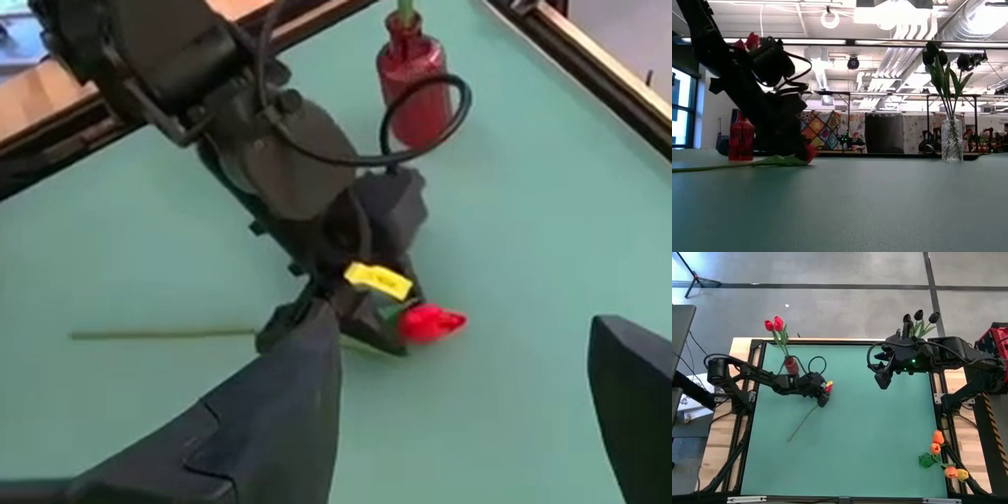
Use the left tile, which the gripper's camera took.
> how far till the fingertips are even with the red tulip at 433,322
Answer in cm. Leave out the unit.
34.9
